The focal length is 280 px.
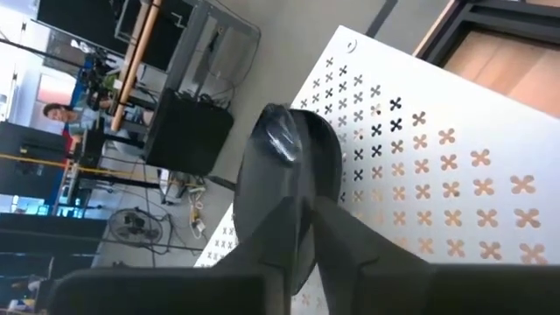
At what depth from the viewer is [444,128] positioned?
0.419 feet

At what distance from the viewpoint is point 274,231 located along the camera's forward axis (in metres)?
0.07

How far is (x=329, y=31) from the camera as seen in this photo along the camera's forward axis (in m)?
1.70

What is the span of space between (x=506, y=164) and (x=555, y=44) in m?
0.17

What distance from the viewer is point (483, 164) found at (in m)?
0.11

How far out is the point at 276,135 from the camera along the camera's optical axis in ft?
0.45

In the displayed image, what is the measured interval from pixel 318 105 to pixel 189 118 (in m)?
2.29

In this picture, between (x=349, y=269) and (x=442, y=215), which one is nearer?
(x=349, y=269)

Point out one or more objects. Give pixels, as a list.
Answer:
- black plate [293,189]

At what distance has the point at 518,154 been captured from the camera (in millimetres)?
106

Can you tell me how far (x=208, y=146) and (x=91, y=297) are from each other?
8.366 feet

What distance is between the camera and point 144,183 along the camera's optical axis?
3257 millimetres

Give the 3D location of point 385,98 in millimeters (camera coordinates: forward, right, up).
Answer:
(150, 57, 33)

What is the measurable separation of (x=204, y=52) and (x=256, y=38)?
0.72 meters

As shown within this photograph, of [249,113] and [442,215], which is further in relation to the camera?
[249,113]

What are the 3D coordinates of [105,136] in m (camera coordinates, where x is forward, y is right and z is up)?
(2.735, -1.665, 0.221)

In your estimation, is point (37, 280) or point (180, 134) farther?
point (37, 280)

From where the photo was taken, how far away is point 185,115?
7.570 ft
